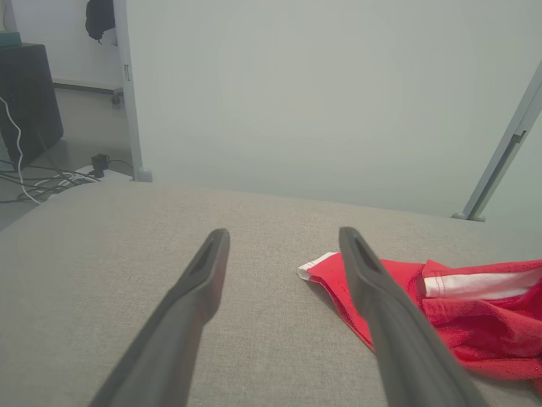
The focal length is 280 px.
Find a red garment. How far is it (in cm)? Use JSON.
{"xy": [530, 318], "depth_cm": 22.4}
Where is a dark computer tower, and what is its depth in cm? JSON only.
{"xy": [16, 63], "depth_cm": 111.7}
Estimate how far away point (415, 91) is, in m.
0.683
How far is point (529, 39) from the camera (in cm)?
61.9
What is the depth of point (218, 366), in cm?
22.4
